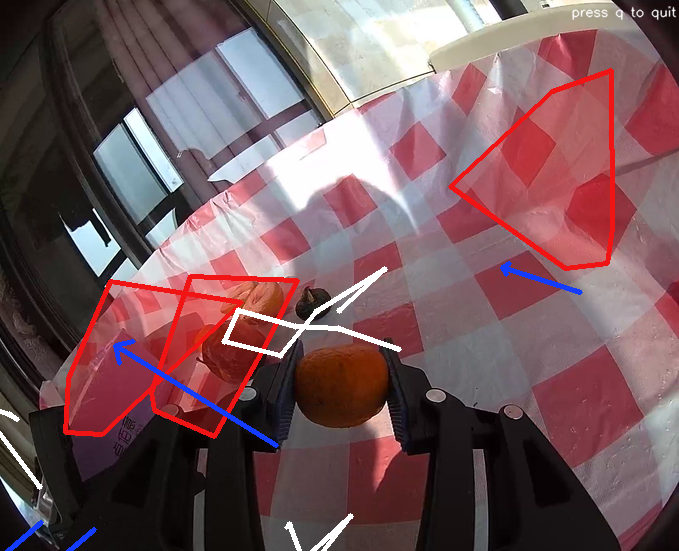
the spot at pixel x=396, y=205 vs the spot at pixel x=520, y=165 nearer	The spot at pixel x=520, y=165
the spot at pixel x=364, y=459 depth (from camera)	13 centimetres
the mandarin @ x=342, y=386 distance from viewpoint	9 centimetres
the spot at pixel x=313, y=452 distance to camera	15 centimetres
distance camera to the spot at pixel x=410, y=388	8 centimetres
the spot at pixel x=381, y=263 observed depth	28 centimetres
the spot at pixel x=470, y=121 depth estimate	21 centimetres
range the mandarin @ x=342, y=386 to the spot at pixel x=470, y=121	28 centimetres
